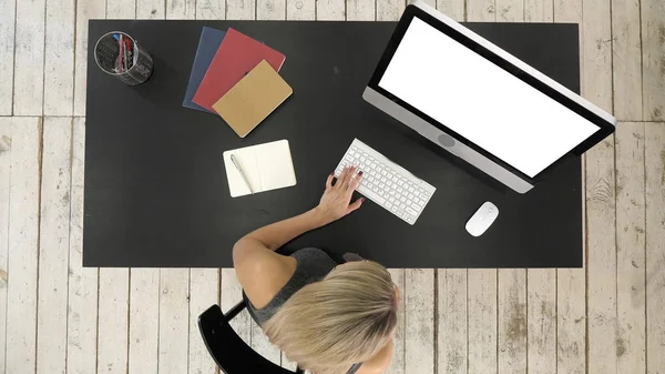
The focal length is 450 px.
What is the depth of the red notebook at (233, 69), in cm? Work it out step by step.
Opposite edges: (249, 36), (210, 111)
True size ≈ 23.4 cm
Size in the image = √((249 - 210)² + (111 - 36)²) = 85 px
Depth = focal length × true size / size in the image = 450 × 23.4 / 85 = 123.9 cm
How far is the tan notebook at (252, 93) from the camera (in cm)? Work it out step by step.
Opposite edges: (226, 123), (279, 74)
True size ≈ 19.8 cm
Size in the image = √((279 - 226)² + (123 - 74)²) = 72 px
Depth = focal length × true size / size in the image = 450 × 19.8 / 72 = 123.8 cm
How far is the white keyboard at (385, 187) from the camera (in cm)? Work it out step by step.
Opposite edges: (342, 155), (425, 207)
True size ≈ 26.4 cm
Size in the image = √((425 - 342)² + (207 - 155)²) = 98 px
Depth = focal length × true size / size in the image = 450 × 26.4 / 98 = 121.2 cm
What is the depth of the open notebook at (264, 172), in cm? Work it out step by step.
Opposite edges: (226, 174), (292, 161)
True size ≈ 18.5 cm
Size in the image = √((292 - 226)² + (174 - 161)²) = 67 px
Depth = focal length × true size / size in the image = 450 × 18.5 / 67 = 124.3 cm
